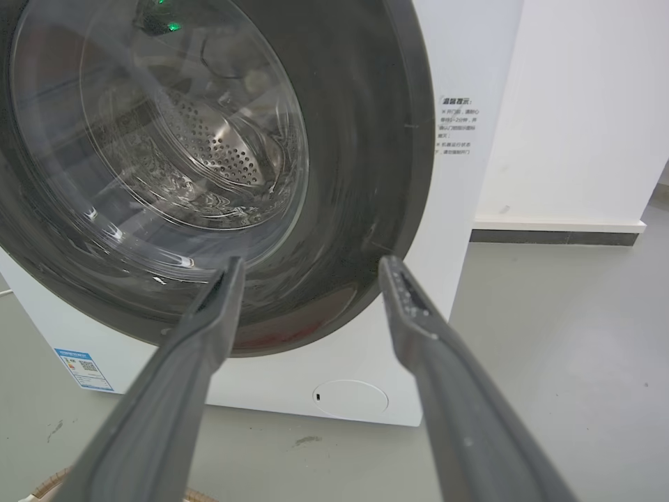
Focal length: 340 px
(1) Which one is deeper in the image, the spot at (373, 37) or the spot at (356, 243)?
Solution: the spot at (356, 243)
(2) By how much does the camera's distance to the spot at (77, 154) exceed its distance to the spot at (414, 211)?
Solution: 0.090 m
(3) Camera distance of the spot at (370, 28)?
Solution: 0.211 m
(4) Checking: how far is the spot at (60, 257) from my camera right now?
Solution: 0.378 m
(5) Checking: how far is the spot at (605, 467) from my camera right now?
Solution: 0.519 m
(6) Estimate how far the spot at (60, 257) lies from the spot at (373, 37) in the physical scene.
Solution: 0.413 m
